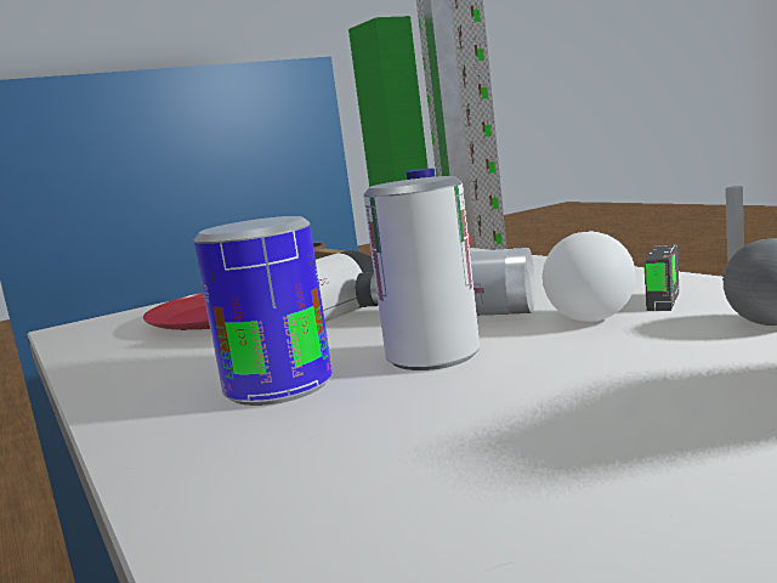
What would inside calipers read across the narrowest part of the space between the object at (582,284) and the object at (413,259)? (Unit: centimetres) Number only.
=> 6.3
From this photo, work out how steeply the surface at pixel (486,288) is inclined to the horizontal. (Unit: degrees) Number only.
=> 87
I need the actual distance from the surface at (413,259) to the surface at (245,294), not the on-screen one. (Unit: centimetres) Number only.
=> 10.7
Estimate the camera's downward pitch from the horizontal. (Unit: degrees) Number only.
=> 12
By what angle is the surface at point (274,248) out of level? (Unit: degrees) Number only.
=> 90
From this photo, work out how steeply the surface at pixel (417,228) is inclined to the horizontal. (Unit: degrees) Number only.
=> 90
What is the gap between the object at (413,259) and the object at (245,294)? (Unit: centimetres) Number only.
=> 3.8
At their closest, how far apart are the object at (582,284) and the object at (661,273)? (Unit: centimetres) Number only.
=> 1.0
